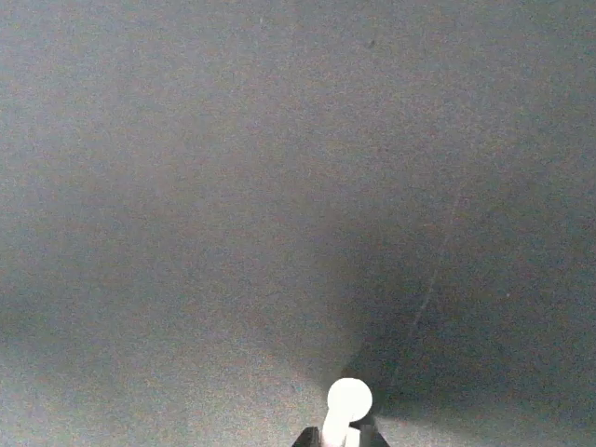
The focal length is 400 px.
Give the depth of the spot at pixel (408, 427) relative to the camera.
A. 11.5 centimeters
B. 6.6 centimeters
A
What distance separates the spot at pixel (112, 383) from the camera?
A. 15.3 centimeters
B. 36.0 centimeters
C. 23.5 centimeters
A
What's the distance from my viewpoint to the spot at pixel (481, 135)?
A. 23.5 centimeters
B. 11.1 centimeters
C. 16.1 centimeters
B
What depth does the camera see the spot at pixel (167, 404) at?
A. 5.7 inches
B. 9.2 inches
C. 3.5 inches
A
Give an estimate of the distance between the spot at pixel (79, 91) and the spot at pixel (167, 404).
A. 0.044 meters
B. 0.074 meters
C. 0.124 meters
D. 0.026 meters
C
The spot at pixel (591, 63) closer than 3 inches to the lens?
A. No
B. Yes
A
